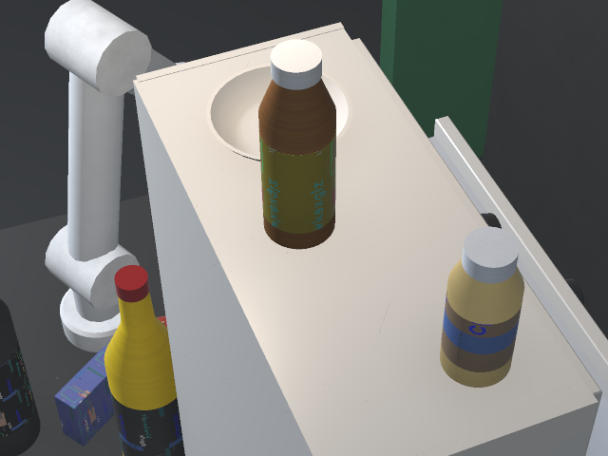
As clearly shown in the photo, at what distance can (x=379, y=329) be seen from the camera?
794mm

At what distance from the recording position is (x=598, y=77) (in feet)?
4.667

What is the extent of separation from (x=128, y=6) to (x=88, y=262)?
1.939m

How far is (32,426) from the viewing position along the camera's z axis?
138.5cm

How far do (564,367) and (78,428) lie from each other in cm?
72.9

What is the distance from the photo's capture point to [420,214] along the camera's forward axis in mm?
859

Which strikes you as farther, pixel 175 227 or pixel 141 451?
pixel 141 451

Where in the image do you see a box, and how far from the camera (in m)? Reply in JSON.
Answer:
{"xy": [85, 401], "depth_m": 1.358}

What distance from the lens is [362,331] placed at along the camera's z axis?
79.3 centimetres

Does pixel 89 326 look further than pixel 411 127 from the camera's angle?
Yes

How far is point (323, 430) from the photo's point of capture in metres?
0.744

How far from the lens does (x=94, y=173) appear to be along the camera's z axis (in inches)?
52.17

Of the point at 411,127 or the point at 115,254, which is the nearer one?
the point at 411,127

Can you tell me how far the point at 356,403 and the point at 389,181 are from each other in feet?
0.602

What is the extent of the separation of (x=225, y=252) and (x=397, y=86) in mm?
1819

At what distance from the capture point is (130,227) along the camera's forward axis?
161.5cm

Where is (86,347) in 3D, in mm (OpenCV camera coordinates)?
(-246, 135, 1474)

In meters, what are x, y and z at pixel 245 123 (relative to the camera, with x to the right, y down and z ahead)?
(-0.041, -0.073, 0.915)
